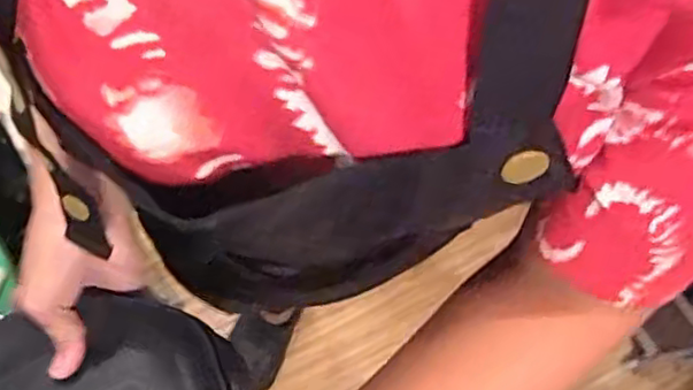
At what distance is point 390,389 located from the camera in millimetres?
375

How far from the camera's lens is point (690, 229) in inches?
11.96

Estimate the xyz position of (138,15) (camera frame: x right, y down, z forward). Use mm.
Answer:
(-75, -64, 258)

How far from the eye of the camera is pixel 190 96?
0.276m

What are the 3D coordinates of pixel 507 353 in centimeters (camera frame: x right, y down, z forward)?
(7.4, 7.6, 36.0)

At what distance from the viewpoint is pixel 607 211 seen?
30.5 centimetres

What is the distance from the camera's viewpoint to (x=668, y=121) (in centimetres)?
27.1

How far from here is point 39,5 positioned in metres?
0.261

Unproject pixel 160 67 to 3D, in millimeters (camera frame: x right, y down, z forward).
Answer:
(-71, -47, 270)

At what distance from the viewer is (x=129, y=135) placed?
11.08 inches

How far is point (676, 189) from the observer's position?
290 mm

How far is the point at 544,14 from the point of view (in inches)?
9.12
